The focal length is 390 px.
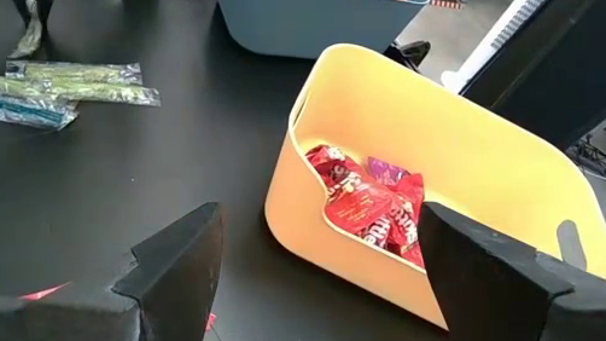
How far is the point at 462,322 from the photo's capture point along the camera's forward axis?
0.09 metres

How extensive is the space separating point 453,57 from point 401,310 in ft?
9.02

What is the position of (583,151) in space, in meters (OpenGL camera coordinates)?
(1.779, 0.121, -2.566)

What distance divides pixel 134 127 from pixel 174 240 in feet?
1.06

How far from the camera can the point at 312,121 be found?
0.41m

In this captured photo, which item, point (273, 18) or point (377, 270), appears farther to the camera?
point (273, 18)

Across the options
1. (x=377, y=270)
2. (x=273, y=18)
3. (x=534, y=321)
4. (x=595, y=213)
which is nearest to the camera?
(x=534, y=321)

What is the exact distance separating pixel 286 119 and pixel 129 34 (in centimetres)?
21.3

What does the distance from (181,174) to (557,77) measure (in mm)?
1334

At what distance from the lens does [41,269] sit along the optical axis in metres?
0.27

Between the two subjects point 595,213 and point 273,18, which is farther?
point 273,18

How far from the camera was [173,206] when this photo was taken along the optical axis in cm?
33.3

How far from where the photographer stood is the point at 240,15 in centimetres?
46.9

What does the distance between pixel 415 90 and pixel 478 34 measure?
328.0 cm

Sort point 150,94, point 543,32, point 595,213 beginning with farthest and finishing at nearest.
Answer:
point 543,32
point 150,94
point 595,213

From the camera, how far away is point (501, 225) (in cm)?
43.3

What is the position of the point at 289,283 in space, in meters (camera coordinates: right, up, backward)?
(-0.012, -0.094, -0.331)

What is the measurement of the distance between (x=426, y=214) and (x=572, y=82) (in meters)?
1.50

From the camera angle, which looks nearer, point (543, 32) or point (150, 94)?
point (150, 94)

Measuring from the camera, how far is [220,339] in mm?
283

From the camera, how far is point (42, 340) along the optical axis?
39 mm

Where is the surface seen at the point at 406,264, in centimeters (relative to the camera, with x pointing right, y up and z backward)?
(7.4, -6.7, -29.0)

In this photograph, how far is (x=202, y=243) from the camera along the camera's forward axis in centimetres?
8.6
